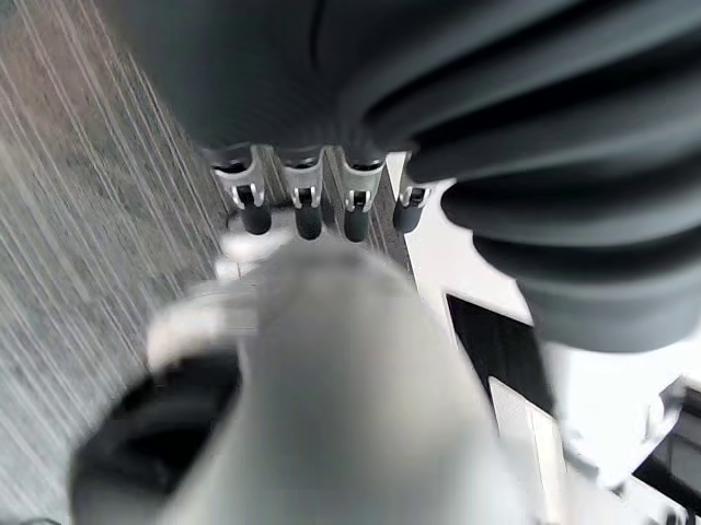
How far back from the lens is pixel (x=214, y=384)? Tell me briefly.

Close to 16.9 cm.

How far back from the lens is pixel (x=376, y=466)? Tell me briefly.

Close to 11.5 cm.

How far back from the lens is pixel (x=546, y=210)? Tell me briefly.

Close to 7.5 cm.

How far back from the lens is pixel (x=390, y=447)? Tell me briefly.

Close to 12.0 cm.

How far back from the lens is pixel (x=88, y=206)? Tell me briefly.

Close to 57.5 cm.

